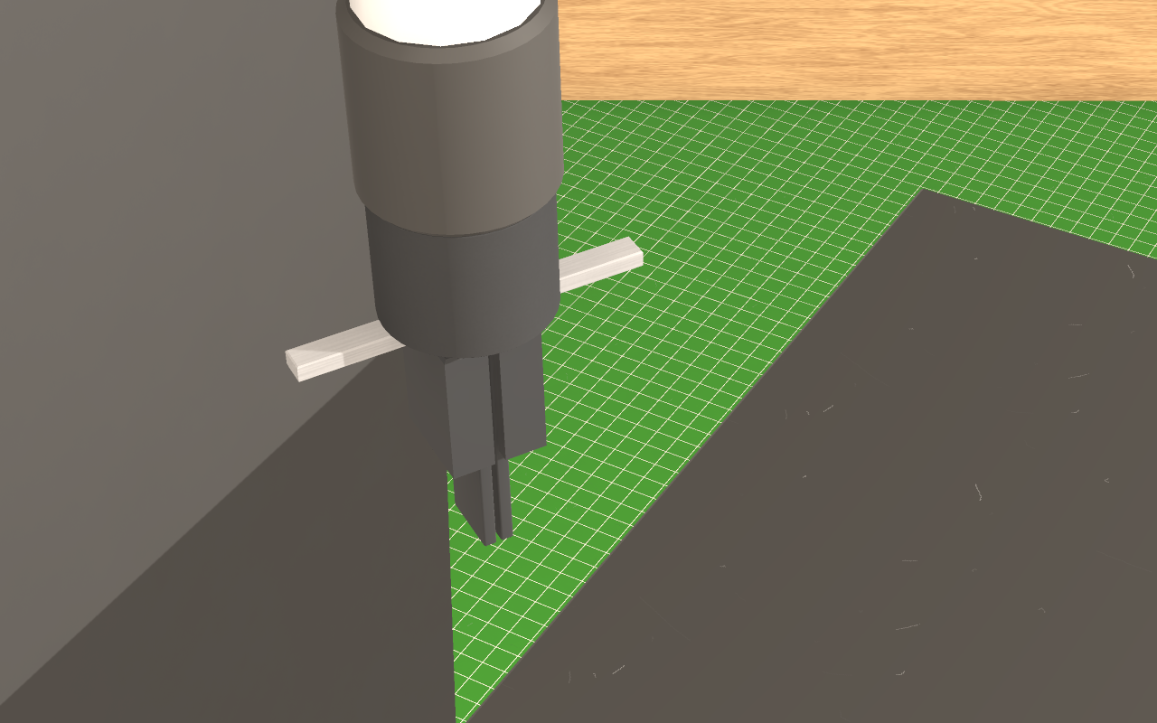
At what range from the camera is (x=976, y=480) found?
1.085 meters

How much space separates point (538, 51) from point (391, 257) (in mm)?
81

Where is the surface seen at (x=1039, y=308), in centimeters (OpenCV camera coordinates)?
(23.1, -2.7, 119.1)

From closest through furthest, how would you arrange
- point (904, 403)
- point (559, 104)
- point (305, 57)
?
point (559, 104), point (904, 403), point (305, 57)

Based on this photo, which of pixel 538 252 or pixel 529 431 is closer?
pixel 538 252

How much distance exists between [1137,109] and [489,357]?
2.383 meters

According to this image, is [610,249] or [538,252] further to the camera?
[610,249]

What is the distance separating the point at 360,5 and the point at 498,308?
0.335 feet

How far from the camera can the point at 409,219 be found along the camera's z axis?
67.0cm

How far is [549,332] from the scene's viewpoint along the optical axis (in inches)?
102.19

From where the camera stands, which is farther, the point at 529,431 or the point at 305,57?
the point at 305,57

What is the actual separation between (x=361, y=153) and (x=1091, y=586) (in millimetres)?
483

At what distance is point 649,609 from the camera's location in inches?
39.97

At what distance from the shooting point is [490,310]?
69.3 cm

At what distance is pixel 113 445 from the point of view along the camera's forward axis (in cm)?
125.8

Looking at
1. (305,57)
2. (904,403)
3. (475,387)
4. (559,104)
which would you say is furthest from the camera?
(305,57)

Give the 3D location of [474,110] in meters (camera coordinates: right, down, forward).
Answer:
(-0.028, -0.068, 0.645)

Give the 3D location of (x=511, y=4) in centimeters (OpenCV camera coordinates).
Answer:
(-1.8, -9.6, 63.6)

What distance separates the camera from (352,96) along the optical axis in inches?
25.95

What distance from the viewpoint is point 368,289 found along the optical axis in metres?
1.447

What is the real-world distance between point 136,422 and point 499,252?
63.0cm

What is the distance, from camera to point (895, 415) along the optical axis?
3.681 ft

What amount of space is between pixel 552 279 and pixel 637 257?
0.044 meters
